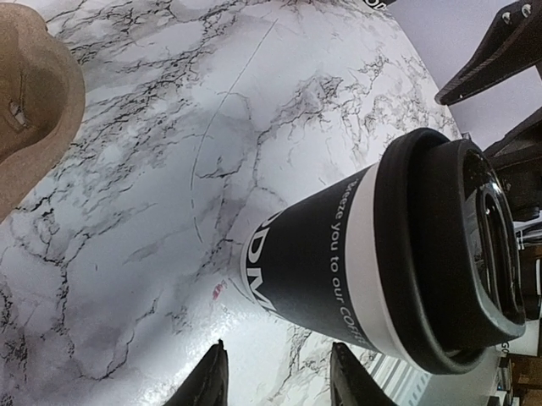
### Quick one: pixel [322, 364] nearer the lens than the cup at [305, 254]? Return a boolean.
false

### Depth to pixel [61, 266], please. (in centimeters) Digits only.
10.9

### Does the gap between the lens and pixel [392, 50] exceed 20cm? Return a boolean.
true

### Pixel [44, 317] — depth in centimeters? Digits only.
9.9

### Pixel [456, 76] and pixel [102, 76]: which is further from the camera?
pixel [102, 76]

### What depth would a depth sensor at the camera report for pixel [230, 182] in centimeters? Digits only.
17.1

### How far is it from the cup at [305, 254] over to pixel [44, 317] in centimeters? Digits only.
12.7

